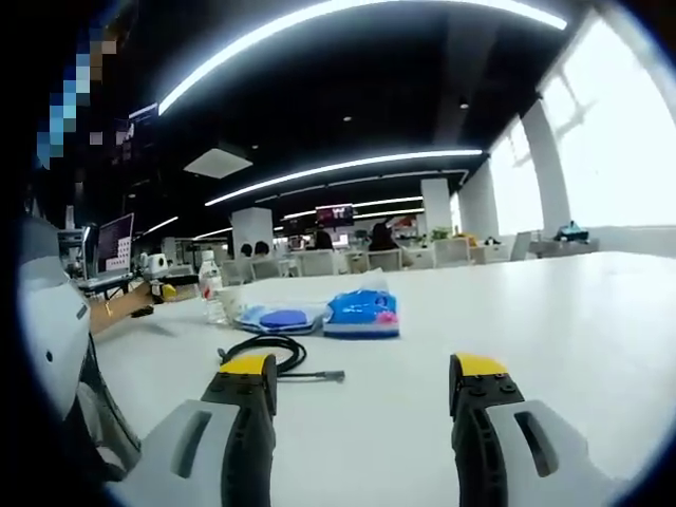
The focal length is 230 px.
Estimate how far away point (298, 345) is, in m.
0.322
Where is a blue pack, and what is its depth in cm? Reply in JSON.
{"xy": [360, 314], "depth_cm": 36.1}
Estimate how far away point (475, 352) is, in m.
0.251
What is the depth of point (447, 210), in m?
5.273
